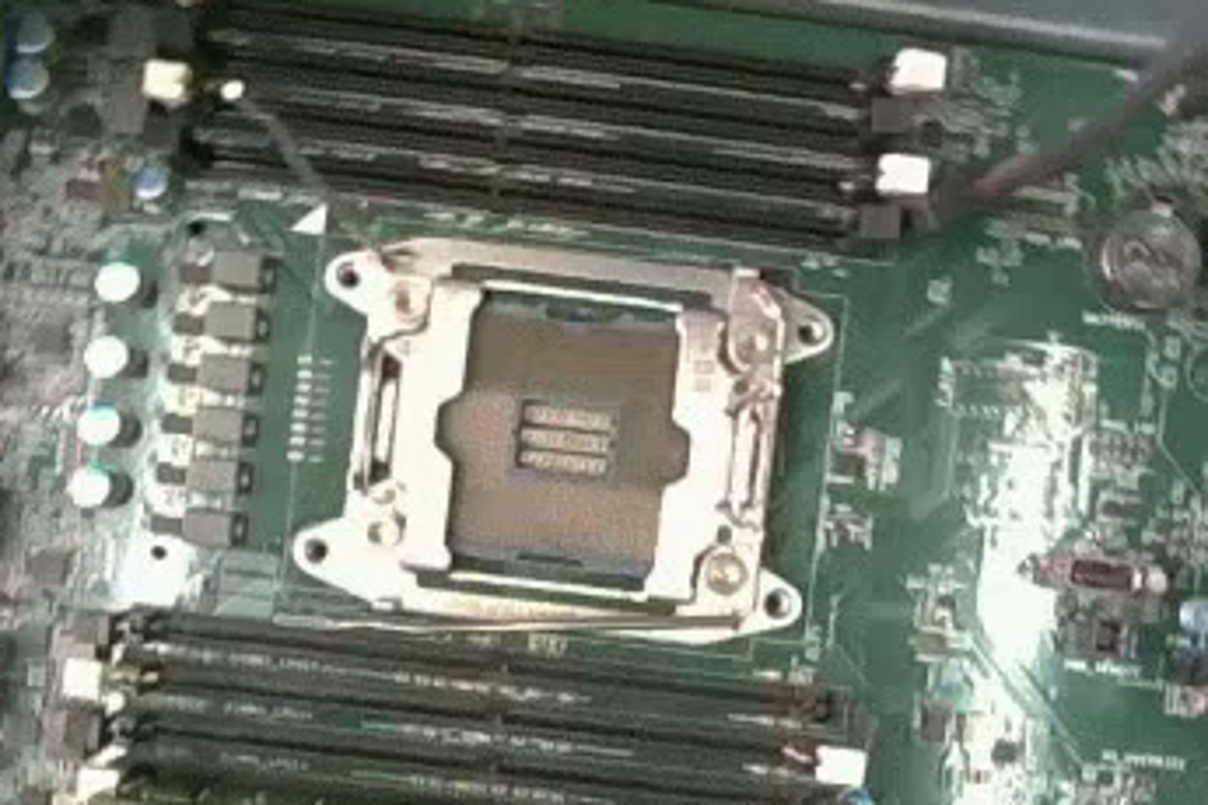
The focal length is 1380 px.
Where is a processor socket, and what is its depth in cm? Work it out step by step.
Location: (568, 414)
Endpoints: (359, 418), (773, 465)
Size in pixels = √((773 − 359)² + (465 − 418)²) = 417 px
Actual size ≈ 8.3 cm
Distance from the camera = focal length × actual size ÷ size in pixels = 1380 × 8.3 ÷ 417 = 27.5 cm
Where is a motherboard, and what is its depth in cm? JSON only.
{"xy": [442, 477], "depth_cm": 27.5}
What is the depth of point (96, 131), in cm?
27.9
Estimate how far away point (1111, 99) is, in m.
0.281
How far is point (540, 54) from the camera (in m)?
0.276
